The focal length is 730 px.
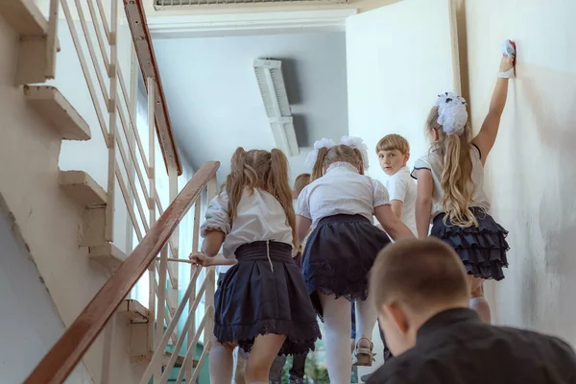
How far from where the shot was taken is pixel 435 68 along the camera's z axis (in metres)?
4.41

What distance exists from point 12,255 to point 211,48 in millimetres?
4654

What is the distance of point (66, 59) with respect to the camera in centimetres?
466

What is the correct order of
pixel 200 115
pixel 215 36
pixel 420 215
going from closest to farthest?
pixel 420 215 < pixel 215 36 < pixel 200 115

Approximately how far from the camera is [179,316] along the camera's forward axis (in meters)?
2.50

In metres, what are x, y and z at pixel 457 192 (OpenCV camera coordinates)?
(0.70, 0.00, 3.01)

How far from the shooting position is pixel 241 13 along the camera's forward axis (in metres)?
5.10

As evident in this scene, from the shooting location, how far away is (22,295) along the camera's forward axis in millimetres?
2215

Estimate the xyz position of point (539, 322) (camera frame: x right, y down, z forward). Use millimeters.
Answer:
(1078, 559, 3121)

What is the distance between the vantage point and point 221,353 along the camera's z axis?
2650 millimetres

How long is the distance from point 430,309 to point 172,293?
210 centimetres

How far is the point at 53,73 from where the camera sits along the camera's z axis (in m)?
2.06

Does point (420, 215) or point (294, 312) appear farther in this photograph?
point (420, 215)

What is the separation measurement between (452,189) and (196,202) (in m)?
1.06

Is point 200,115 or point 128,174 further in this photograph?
point 200,115

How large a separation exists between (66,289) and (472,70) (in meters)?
2.93

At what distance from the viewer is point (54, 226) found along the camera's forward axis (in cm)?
217

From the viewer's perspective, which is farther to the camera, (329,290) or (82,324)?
(329,290)

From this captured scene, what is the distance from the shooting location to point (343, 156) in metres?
3.31

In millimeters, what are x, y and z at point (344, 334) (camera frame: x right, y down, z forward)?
(228, 579, 2953)

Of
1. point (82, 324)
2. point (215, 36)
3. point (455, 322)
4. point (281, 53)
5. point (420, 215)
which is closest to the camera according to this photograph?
point (455, 322)

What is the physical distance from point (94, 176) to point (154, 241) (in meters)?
2.29

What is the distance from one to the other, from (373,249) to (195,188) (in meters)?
0.81
